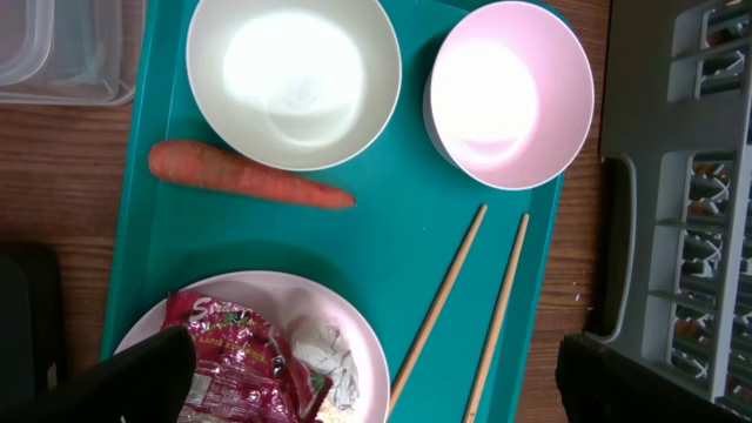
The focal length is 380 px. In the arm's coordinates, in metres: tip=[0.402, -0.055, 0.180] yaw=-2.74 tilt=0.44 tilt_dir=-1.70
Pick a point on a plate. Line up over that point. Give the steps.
Plate: pixel (283, 295)
Spot straight below the gripper: (316, 240)
Error right in the image ≈ -0.022 m
Error up in the image ≈ -0.035 m
Image right, in the arm's axes = (cos(yaw), sin(yaw)) = (cos(-2.74), sin(-2.74)) = (-0.920, -0.391)
Image up, in the arm's axes = (-sin(yaw), cos(yaw)) = (0.391, -0.920)
Move = error right × image right + error up × image up = -0.022 × (-0.920, -0.391) + (-0.035) × (0.391, -0.920) = (0.007, 0.041) m
New position = tip + move = (0.402, -0.055) + (0.007, 0.041) = (0.409, -0.014) m
Length of the move = √(0.007² + 0.041²) = 0.042 m
Already lined up (within 0.02 m)? 0.042 ≥ 0.02, so no
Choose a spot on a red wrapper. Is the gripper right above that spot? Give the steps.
Red wrapper: pixel (254, 387)
Spot straight below the gripper: (316, 240)
Error right in the image ≈ -0.042 m
Error up in the image ≈ -0.091 m
Image right, in the arm's axes = (cos(yaw), sin(yaw)) = (cos(-2.74), sin(-2.74)) = (-0.920, -0.391)
Image up, in the arm's axes = (-sin(yaw), cos(yaw)) = (0.391, -0.920)
Move = error right × image right + error up × image up = -0.042 × (-0.920, -0.391) + (-0.091) × (0.391, -0.920) = (0.003, 0.100) m
New position = tip + move = (0.402, -0.055) + (0.003, 0.100) = (0.405, 0.045) m
Length of the move = √(0.003² + 0.100²) = 0.100 m
Lined up (within 0.02 m)? 0.100 ≥ 0.02, so no
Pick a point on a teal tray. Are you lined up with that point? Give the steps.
Teal tray: pixel (374, 248)
Spot straight below the gripper: (316, 240)
Error right in the image ≈ 0.043 m
Error up in the image ≈ -0.007 m
Image right, in the arm's axes = (cos(yaw), sin(yaw)) = (cos(-2.74), sin(-2.74)) = (-0.920, -0.391)
Image up, in the arm's axes = (-sin(yaw), cos(yaw)) = (0.391, -0.920)
Move = error right × image right + error up × image up = 0.043 × (-0.920, -0.391) + (-0.007) × (0.391, -0.920) = (-0.042, -0.010) m
New position = tip + move = (0.402, -0.055) + (-0.042, -0.010) = (0.360, -0.065) m
Length of the move = √((-0.042)² + (-0.010)²) = 0.043 m
Lined up (within 0.02 m)? 0.043 ≥ 0.02, so no
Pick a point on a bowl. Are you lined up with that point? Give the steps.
Bowl: pixel (296, 62)
Spot straight below the gripper: (316, 240)
Error right in the image ≈ -0.012 m
Error up in the image ≈ 0.119 m
Image right, in the arm's axes = (cos(yaw), sin(yaw)) = (cos(-2.74), sin(-2.74)) = (-0.920, -0.391)
Image up, in the arm's axes = (-sin(yaw), cos(yaw)) = (0.391, -0.920)
Move = error right × image right + error up × image up = -0.012 × (-0.920, -0.391) + 0.119 × (0.391, -0.920) = (0.058, -0.105) m
New position = tip + move = (0.402, -0.055) + (0.058, -0.105) = (0.460, -0.160) m
Length of the move = √(0.058² + (-0.105)²) = 0.120 m
Lined up (within 0.02 m)? 0.120 ≥ 0.02, so no
